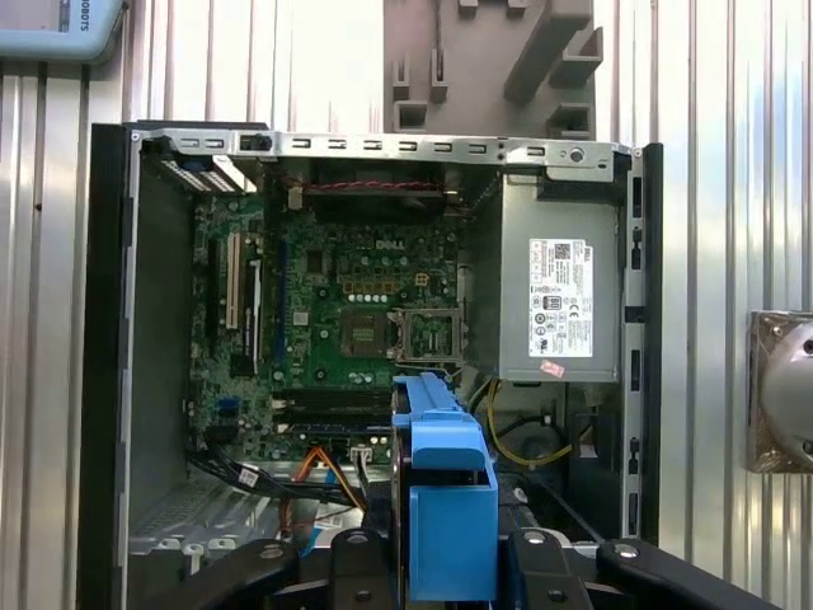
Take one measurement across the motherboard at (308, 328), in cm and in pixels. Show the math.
Actual size: about 24.6 cm
Endpoints: (192, 325), (463, 332)
Size in pixels = sqrt((463 - 192)^2 + (332 - 325)^2) = 271 px
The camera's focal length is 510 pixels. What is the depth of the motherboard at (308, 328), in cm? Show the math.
Distance = focal length * actual size / size in pixels = 510 * 24.6 / 271 = 46.3 cm
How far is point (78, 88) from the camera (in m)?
0.482
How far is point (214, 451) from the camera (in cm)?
40.4
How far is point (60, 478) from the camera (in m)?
0.470
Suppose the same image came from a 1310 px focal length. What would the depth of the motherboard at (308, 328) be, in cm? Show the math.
Distance = focal length * actual size / size in pixels = 1310 * 24.6 / 271 = 118.9 cm
